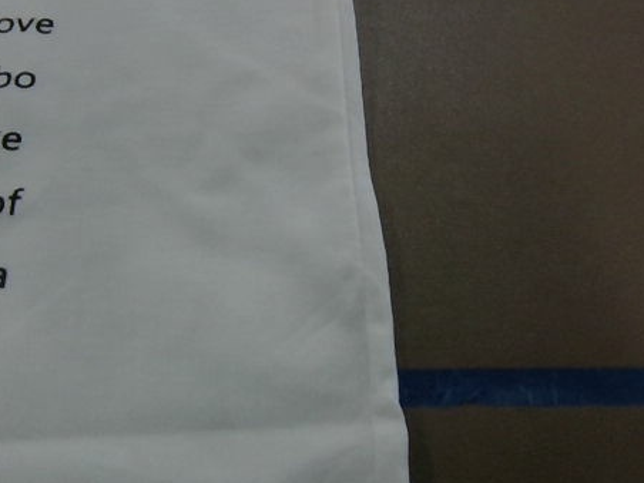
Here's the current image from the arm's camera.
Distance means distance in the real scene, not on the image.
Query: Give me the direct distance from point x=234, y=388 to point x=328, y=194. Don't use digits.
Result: Six centimetres.
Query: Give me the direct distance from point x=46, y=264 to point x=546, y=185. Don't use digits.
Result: Fifteen centimetres.
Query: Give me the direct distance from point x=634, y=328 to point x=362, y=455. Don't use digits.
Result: Eight centimetres.
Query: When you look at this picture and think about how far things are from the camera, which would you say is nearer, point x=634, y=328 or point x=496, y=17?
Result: Point x=634, y=328.
